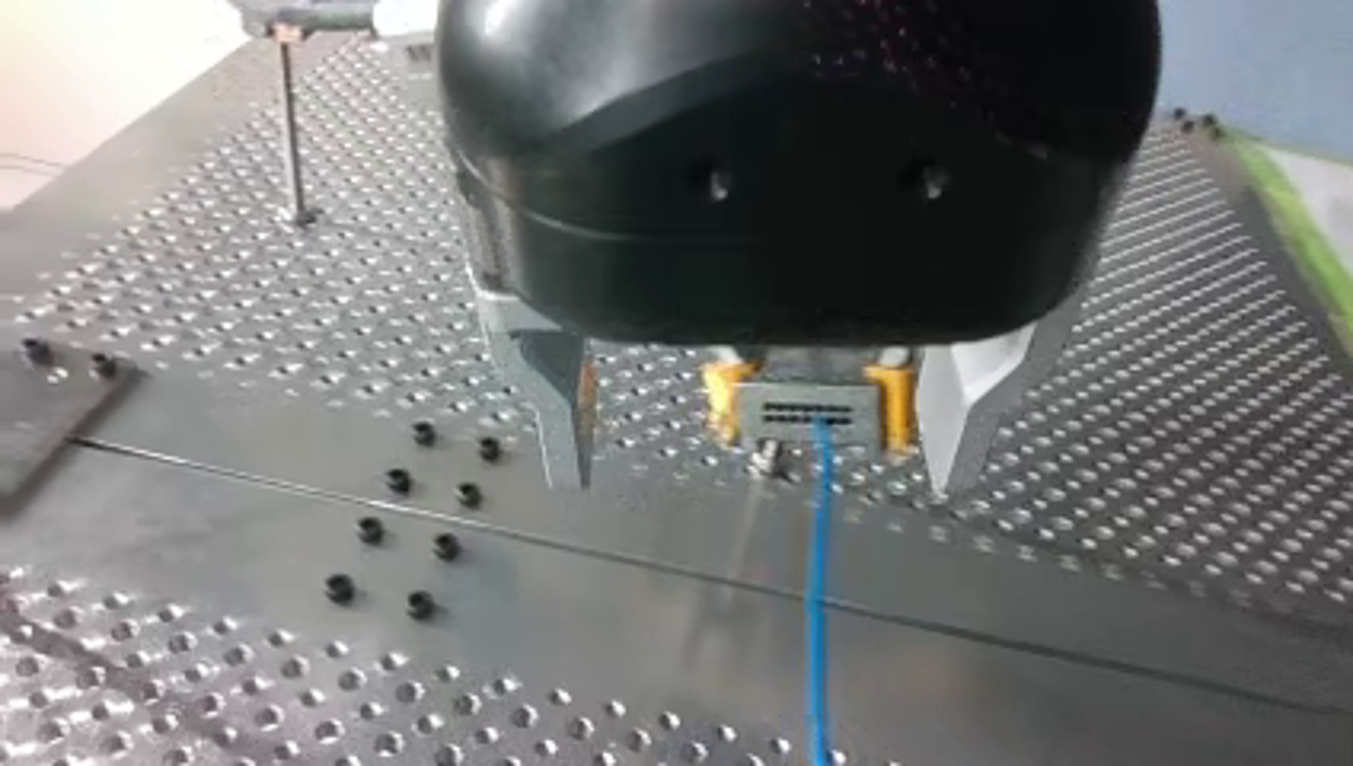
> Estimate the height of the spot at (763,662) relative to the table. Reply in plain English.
Measured up from the table, the spot at (763,662) is at 0.0 inches.
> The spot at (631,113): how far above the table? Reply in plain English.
The spot at (631,113) is 10.8 inches above the table.
